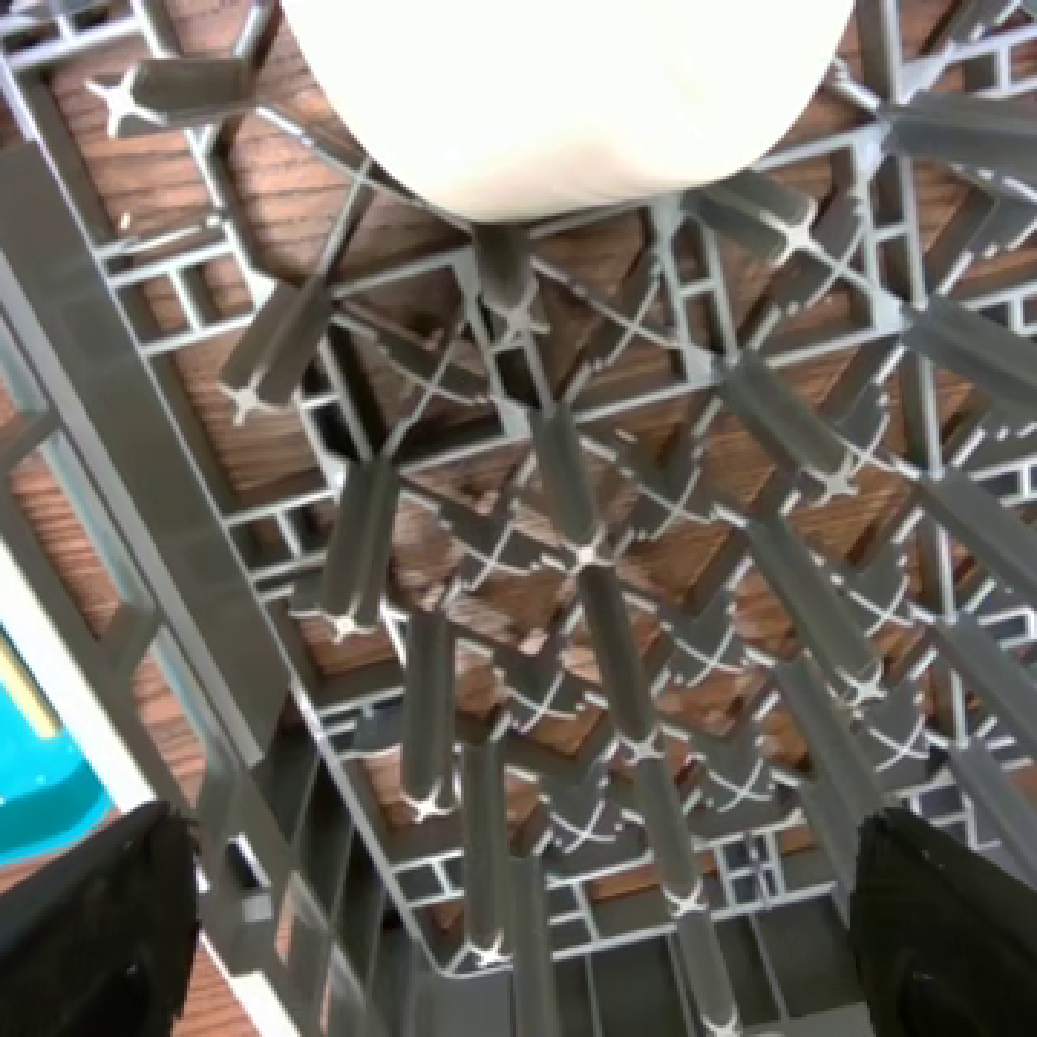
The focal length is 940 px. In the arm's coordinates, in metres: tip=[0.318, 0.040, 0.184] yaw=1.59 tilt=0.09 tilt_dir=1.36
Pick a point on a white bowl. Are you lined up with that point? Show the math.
White bowl: at (574, 84)
Where the gripper would land: (468, 363)
Error right in the image ≈ 0.013 m
Error up in the image ≈ 0.071 m
Image right, in the arm's axes = (cos(yaw), sin(yaw)) = (cos(1.59), sin(1.59)) = (-0.019, 1.000)
Image up, in the arm's axes = (-sin(yaw), cos(yaw)) = (-1.000, -0.019)
Move = error right · image right + error up · image up = 0.013 · (-0.019, 1.000) + 0.071 · (-1.000, -0.019) = (-0.071, 0.012) m
Target = tip + move = (0.318, 0.040) + (-0.071, 0.012) = (0.247, 0.052) m
Distance to move = √((-0.071)² + 0.012²) = 0.072 m
Lined up (within 0.02 m)? 0.072 ≥ 0.02, so no
